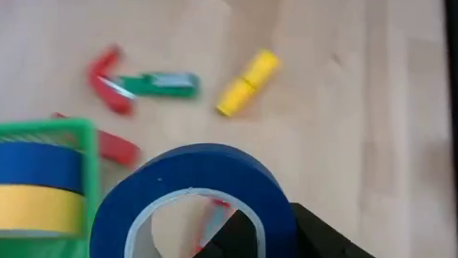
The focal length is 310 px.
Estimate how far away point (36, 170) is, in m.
0.176
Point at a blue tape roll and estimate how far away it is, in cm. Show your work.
Position in the image: (36, 164)
Edges: (31, 184), (34, 142)
Span in pixels = sqrt((34 - 31)^2 + (184 - 142)^2) = 42 px
True span: about 2.5 cm
Depth = focal length * true span / span in pixels = 310 * 2.5 / 42 = 18.5 cm
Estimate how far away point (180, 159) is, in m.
0.078
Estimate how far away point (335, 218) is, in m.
0.259
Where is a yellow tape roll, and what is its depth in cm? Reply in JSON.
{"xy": [10, 211], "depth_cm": 16.7}
